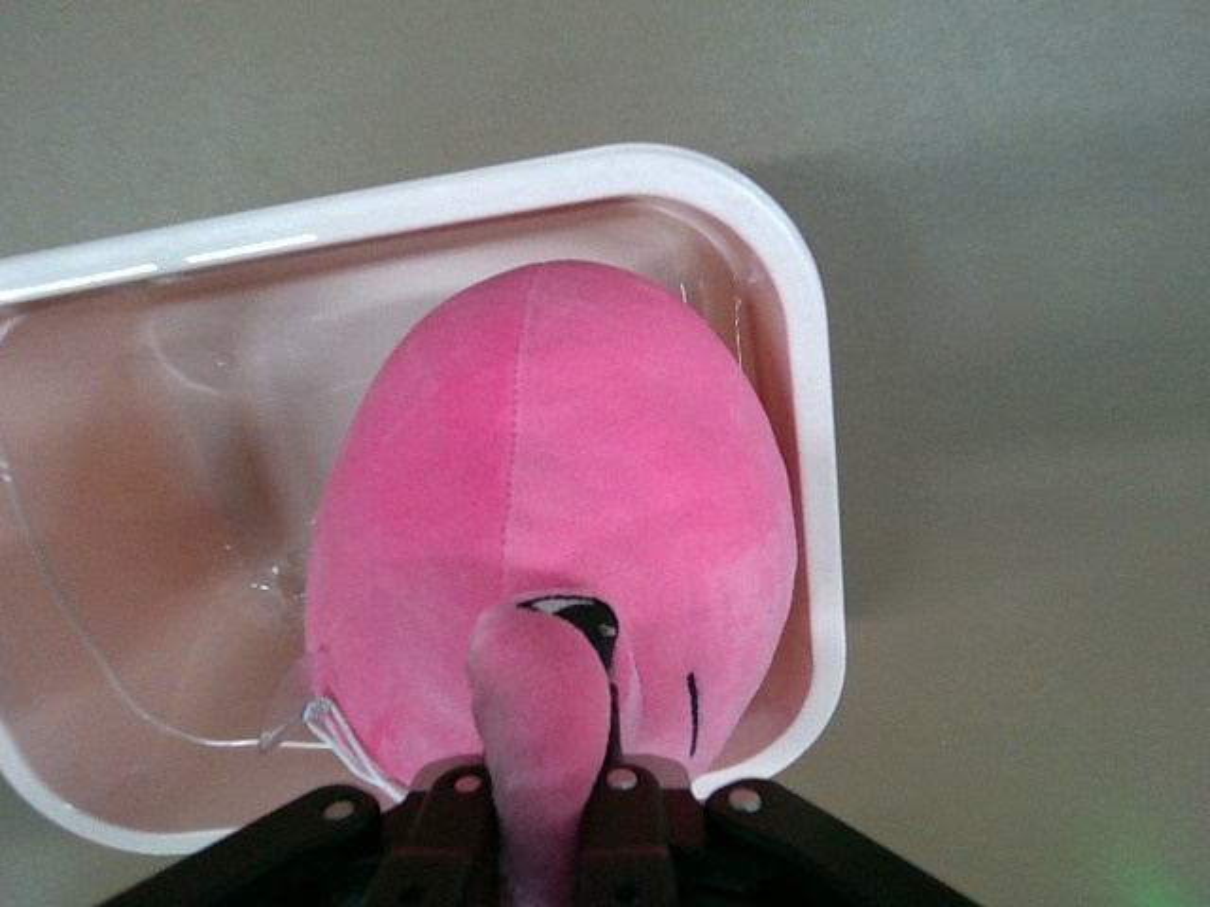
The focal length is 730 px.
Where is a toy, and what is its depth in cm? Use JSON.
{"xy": [556, 518], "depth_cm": 17.1}
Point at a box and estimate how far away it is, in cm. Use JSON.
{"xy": [186, 367], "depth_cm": 36.2}
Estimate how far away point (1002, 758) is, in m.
0.45
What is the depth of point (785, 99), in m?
0.32
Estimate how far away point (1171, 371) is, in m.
0.36
